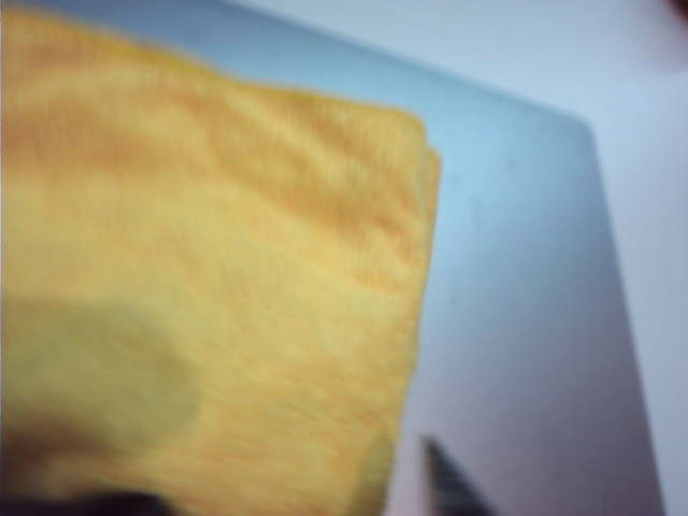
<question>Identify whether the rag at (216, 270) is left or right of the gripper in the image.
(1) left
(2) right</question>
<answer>(1)</answer>
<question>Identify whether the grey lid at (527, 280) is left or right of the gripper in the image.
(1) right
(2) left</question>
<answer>(1)</answer>
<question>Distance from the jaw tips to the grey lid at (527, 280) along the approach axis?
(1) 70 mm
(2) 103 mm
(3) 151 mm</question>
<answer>(2)</answer>
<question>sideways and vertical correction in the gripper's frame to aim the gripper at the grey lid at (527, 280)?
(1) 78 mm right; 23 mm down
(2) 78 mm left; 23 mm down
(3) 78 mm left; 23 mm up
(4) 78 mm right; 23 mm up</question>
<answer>(1)</answer>
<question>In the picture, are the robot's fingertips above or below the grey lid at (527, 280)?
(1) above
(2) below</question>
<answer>(2)</answer>
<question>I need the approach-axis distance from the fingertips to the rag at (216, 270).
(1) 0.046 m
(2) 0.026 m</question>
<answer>(1)</answer>
